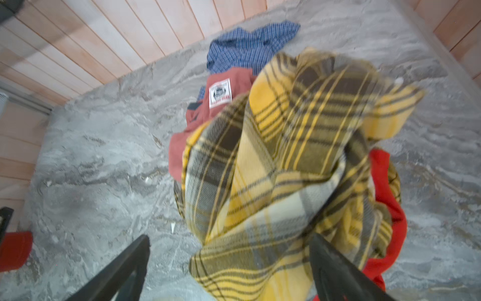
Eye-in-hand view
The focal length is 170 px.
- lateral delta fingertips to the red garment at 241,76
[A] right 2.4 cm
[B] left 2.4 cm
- A
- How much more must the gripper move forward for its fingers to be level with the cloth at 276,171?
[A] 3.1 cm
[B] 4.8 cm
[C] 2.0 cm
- B
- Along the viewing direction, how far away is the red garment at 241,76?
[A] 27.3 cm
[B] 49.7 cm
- A
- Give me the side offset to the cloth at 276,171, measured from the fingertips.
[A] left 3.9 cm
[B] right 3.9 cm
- B
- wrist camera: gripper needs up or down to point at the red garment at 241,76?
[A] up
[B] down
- A
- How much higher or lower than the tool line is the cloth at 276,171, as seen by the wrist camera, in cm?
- Up 1.2 cm
